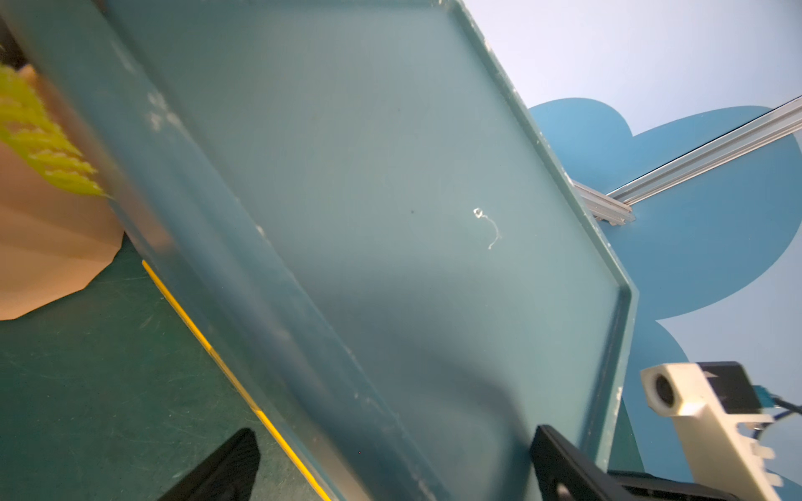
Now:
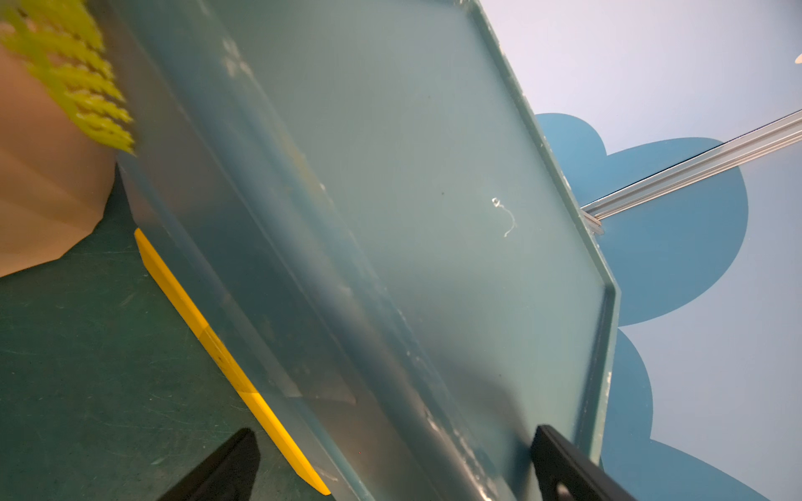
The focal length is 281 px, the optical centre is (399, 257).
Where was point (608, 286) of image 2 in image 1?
[623, 287]
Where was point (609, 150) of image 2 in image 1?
[635, 131]
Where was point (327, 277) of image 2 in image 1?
[268, 322]
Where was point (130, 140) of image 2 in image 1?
[99, 189]
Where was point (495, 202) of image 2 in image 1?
[477, 212]
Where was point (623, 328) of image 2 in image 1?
[660, 321]
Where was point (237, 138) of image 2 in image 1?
[166, 190]
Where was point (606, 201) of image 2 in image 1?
[637, 184]
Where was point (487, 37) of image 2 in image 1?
[469, 35]
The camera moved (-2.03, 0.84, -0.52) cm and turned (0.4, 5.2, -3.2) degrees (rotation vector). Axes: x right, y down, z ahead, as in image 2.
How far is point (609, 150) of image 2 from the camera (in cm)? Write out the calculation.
In image 1: (635, 131)
Lens distortion: small
Corrected for the turn = (635, 131) rotated by (-0.4, -5.2, 3.2) degrees = (600, 154)
Disparity in x = 600 - 609 = -9 px, too small to triangulate
Estimated depth ~ 51.2 cm
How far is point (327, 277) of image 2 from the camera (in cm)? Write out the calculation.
In image 1: (268, 322)
Lens distortion: small
Corrected for the turn = (268, 322) rotated by (-0.4, -5.2, 3.2) degrees = (232, 319)
Disparity in x = 232 - 327 = -95 px
Pixels from centre = 232 - 399 = -167 px
Depth = (focal length * move right - pixels from centre * move ahead) / disparity = (281 * (-2.03) - (-167) * (-0.52)) / (-95) = (-570.43 - 86.84) / (-95) = -657.27 / (-95) = 6.9 cm
